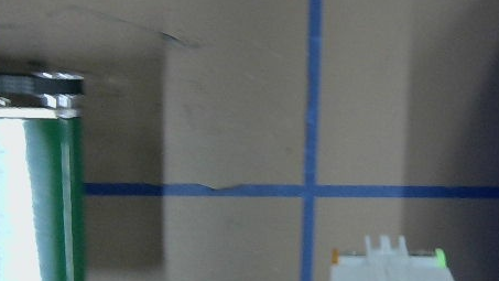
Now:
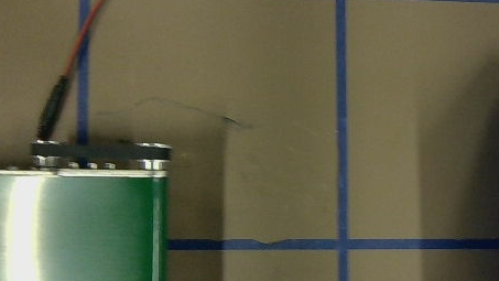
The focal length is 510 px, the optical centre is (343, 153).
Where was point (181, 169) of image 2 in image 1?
[109, 98]
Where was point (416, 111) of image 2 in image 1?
[408, 28]
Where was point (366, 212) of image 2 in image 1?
[340, 153]
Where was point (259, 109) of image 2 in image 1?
[204, 21]
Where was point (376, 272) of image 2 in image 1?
[350, 224]
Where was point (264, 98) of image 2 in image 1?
[211, 7]
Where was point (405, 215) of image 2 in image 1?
[388, 158]
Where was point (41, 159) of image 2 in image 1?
out of view
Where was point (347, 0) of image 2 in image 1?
out of view
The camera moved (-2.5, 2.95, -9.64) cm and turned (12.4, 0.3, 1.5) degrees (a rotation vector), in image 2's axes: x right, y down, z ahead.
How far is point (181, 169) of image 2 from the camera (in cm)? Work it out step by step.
Same point in image 1: (109, 98)
Lens distortion: small
With the camera's turn undone = (109, 98) rotated by (-12.4, -0.3, -1.5) degrees = (105, 215)
Shift in x = 105 - 181 = -76 px
Pixels from centre = 105 - 343 = -238 px
Depth = (focal length × move right - pixels from centre × move ahead) / shift = (510 × (-2.5) - (-238) × (-9.64)) / (-76) = (-1275 - 2294.32) / (-76) = -3569.32 / (-76) = 47.0 cm
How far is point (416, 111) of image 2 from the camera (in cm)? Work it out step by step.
Same point in image 1: (408, 28)
Lens distortion: small
With the camera's turn undone = (408, 28) rotated by (-12.4, -0.3, -1.5) degrees = (402, 139)
Shift in y = 139 - 111 = 28 px
Pixels from centre = 139 - 153 = -14 px
Depth = (focal length × move down - pixels from centre × move ahead) / shift = (510 × 2.95 - (-14) × (-9.64)) / 28 = (1504.5 - 134.96) / 28 = 1369.54 / 28 = 48.9 cm
